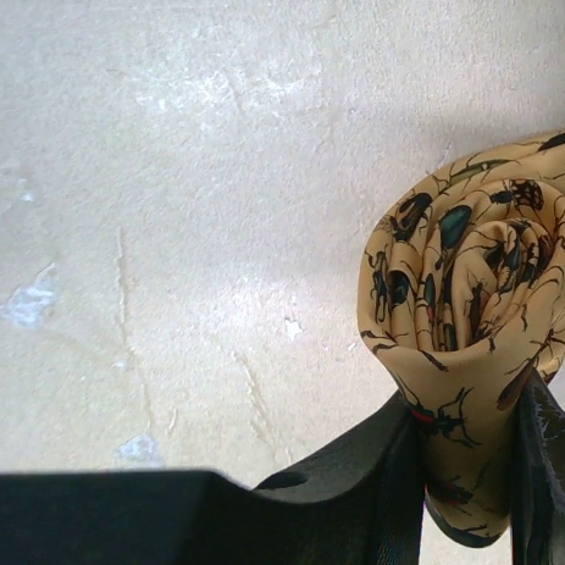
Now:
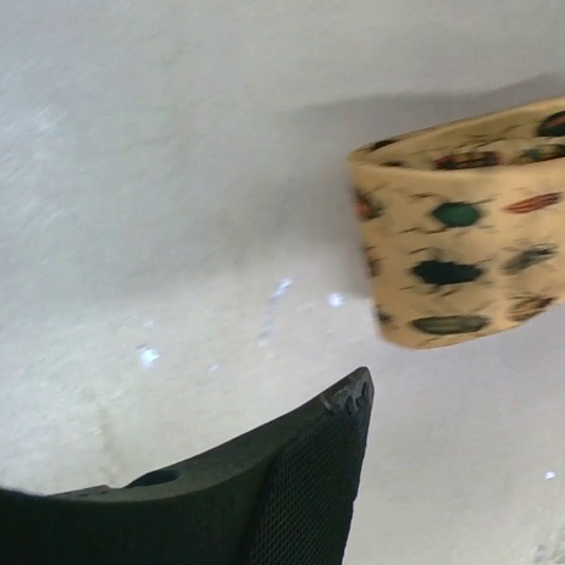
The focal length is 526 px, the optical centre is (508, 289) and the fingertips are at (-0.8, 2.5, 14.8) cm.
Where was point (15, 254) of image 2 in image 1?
[184, 222]
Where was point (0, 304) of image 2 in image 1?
[174, 267]
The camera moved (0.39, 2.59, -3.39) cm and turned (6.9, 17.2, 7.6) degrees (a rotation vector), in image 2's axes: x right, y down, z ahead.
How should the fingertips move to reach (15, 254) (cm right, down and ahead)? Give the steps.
Match in image 1: (184, 222)
Lens distortion: small
With the camera's turn undone = (184, 222) rotated by (-6.9, -17.2, -7.6) degrees = (-95, 344)
Parallax in x = -95 - 15 = -110 px
Pixels from centre = -95 - 508 = -603 px
Depth = (focal length * move right - pixels from centre * move ahead) / parallax = (526 * 0.39 - (-603) * (-3.39)) / (-110) = (205.14 - 2044.17) / (-110) = -1839.03 / (-110) = 16.7 cm
Right of the camera: about -15.9 cm
Down from the camera: about -1.1 cm
From the fingertips = (right, down, depth) - fingertips = (-15.9, -1.1, 16.7) - (-0.8, 2.5, 14.8) = (-15.1, -3.6, 1.9) cm
Is that point where the fingertips would close? no
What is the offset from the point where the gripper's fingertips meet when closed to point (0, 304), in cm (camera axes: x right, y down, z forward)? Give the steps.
Match in image 1: (174, 267)
Lens distortion: small
With the camera's turn undone = (174, 267) rotated by (-6.9, -17.2, -7.6) degrees = (-110, 405)
Parallax in x = -110 - 0 = -110 px
Pixels from centre = -110 - 508 = -618 px
Depth = (focal length * move right - pixels from centre * move ahead) / parallax = (526 * 0.39 - (-618) * (-3.39)) / (-110) = (205.14 - 2095.02) / (-110) = -1889.88 / (-110) = 17.2 cm
Right of the camera: about -16.8 cm
Down from the camera: about 0.5 cm
From the fingertips = (right, down, depth) - fingertips = (-16.8, 0.5, 17.2) - (-0.8, 2.5, 14.8) = (-16.0, -2.0, 2.4) cm
Is that point where the fingertips would close? no
